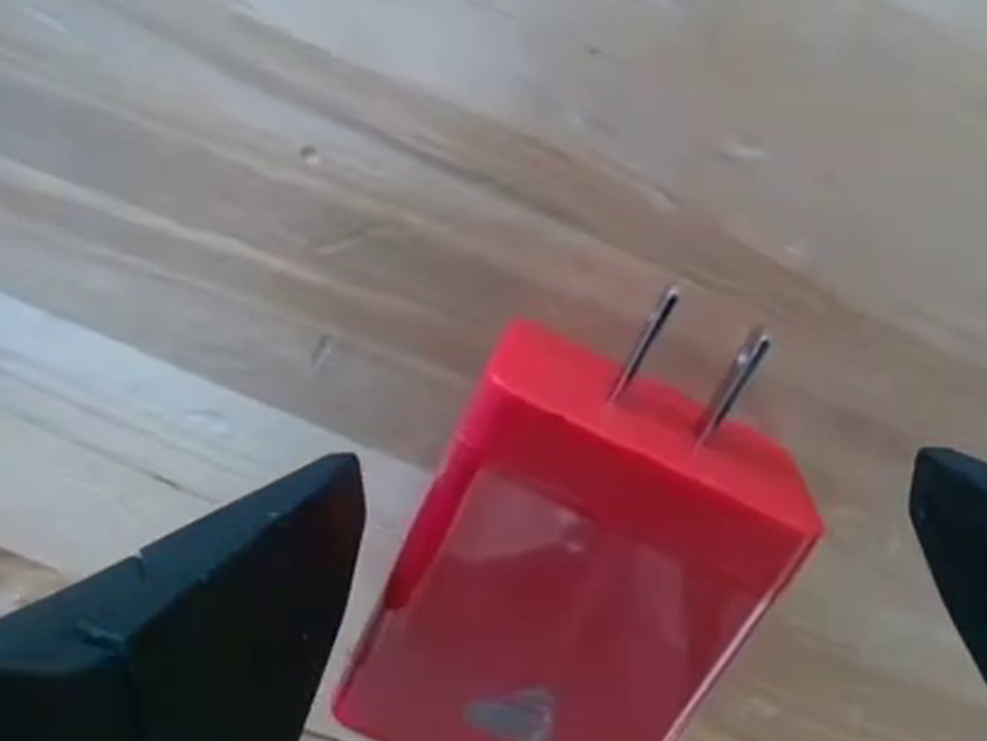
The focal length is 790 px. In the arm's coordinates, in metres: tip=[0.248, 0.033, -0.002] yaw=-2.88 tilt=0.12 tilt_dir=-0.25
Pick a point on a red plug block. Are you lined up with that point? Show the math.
Red plug block: at (616, 535)
Where the gripper would land: (656, 478)
Error right in the image ~ -0.005 m
Error up in the image ~ -0.002 m
Image right, in the arm's axes = (cos(yaw), sin(yaw)) = (cos(-2.88), sin(-2.88)) = (-0.966, -0.259)
Image up, in the arm's axes = (-sin(yaw), cos(yaw)) = (0.259, -0.966)
Move = error right * image right + error up * image up = -0.005 * (-0.966, -0.259) + (-0.002) * (0.259, -0.966) = (0.004, 0.003) m
Goal = tip + move = (0.248, 0.033) + (0.004, 0.003) = (0.252, 0.036) m
Length of the move = sqrt(0.004**2 + 0.003**2) = 0.005 m
Lined up (within 0.02 m)? 0.005 < 0.02, so yes
